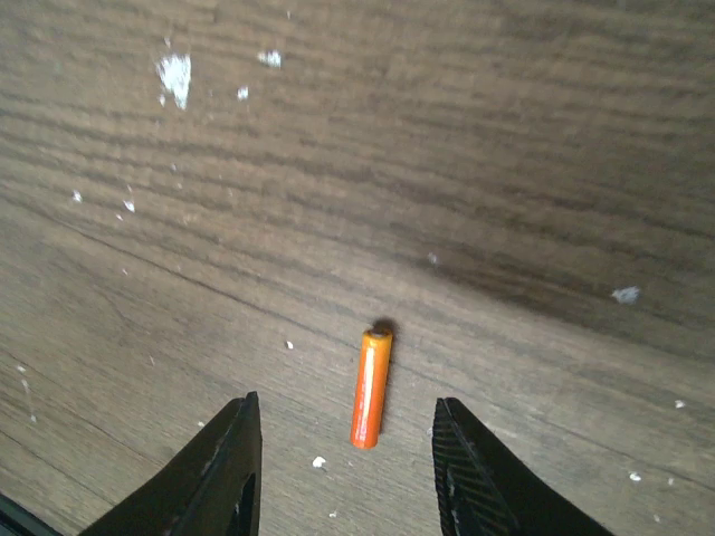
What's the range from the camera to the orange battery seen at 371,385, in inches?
6.0 in
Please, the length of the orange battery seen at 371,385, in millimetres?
44 mm
